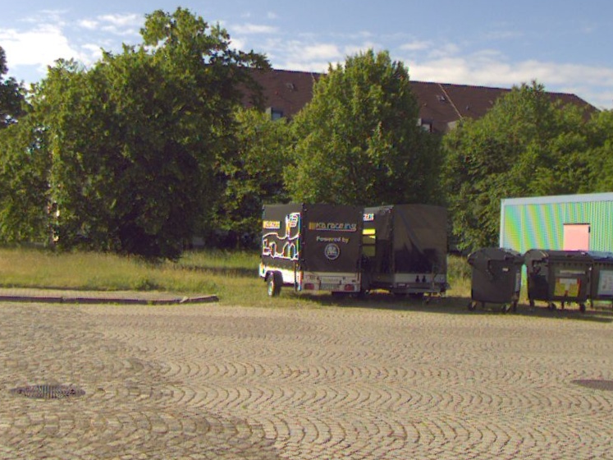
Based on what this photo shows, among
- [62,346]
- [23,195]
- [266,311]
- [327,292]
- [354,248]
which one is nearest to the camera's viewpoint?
[62,346]

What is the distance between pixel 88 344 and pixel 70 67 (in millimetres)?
31248

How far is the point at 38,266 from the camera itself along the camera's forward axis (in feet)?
68.5

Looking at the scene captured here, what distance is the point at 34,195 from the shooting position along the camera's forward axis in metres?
37.6

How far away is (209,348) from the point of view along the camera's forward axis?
1044cm

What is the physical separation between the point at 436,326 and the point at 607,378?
489cm

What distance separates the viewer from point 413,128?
158ft

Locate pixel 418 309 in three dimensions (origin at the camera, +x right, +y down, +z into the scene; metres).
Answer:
(2.32, 1.63, 17.96)

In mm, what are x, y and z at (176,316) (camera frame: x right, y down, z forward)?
(-2334, 1483, 14275)

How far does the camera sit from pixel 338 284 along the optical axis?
2015 cm

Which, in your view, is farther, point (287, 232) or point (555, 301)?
point (555, 301)

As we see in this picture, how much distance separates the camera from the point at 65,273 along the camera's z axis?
807 inches

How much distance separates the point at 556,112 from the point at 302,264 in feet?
196

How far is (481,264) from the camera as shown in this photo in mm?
19493

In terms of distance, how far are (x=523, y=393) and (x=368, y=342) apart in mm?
3449

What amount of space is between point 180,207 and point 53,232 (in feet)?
26.3

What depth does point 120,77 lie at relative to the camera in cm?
3674

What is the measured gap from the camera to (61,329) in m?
11.5

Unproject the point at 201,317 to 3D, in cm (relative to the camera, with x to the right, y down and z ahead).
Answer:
(-188, 150, 1431)

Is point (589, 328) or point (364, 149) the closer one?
point (589, 328)

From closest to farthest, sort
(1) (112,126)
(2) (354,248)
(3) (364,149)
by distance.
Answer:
1. (2) (354,248)
2. (1) (112,126)
3. (3) (364,149)

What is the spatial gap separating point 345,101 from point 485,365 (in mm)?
38793

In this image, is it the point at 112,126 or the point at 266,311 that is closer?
the point at 266,311
